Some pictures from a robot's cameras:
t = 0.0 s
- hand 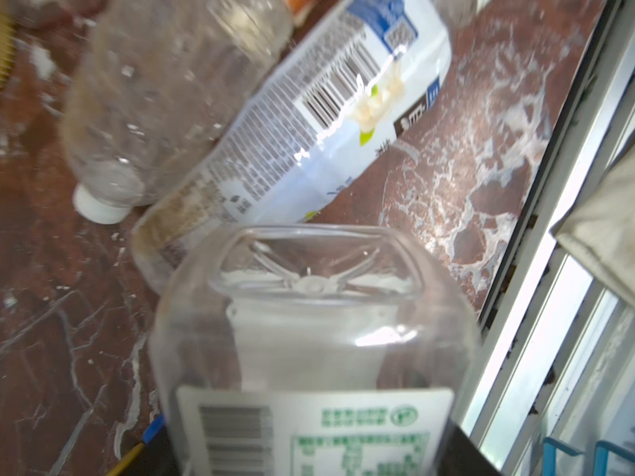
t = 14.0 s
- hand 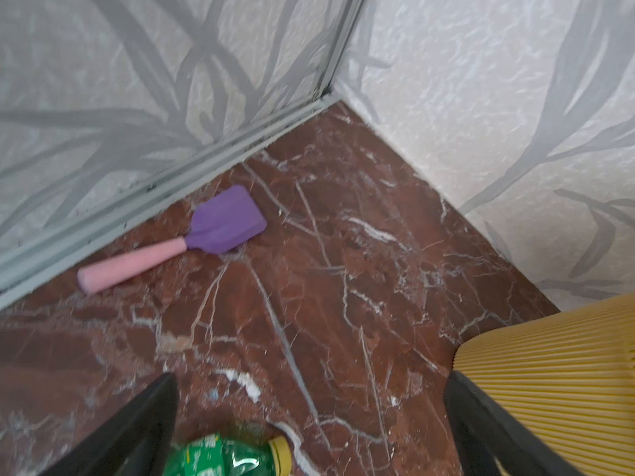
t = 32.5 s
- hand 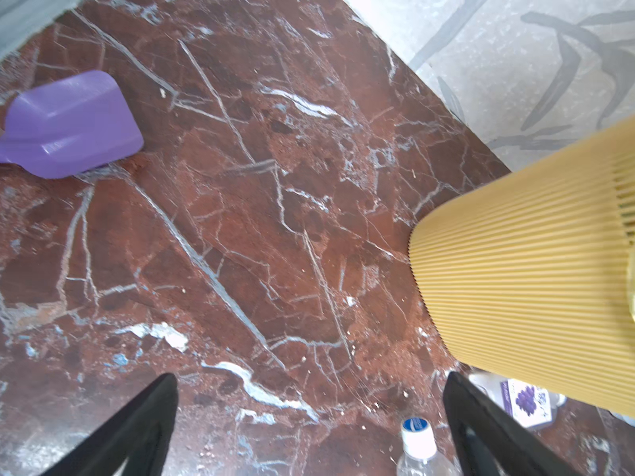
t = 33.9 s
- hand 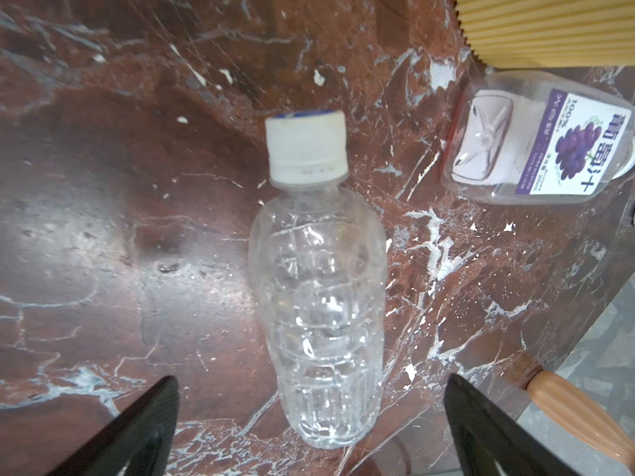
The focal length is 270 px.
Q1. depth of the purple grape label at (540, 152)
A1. 15.3cm.

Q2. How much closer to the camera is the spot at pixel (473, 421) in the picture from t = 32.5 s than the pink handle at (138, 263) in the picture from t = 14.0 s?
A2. 20.6cm.

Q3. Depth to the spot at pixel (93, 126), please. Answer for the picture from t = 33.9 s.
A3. 9.9cm.

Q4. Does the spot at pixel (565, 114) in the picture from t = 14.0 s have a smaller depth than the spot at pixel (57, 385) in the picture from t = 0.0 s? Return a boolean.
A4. False

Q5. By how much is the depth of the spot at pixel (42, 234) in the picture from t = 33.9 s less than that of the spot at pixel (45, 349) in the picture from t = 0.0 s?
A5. 10.3cm.

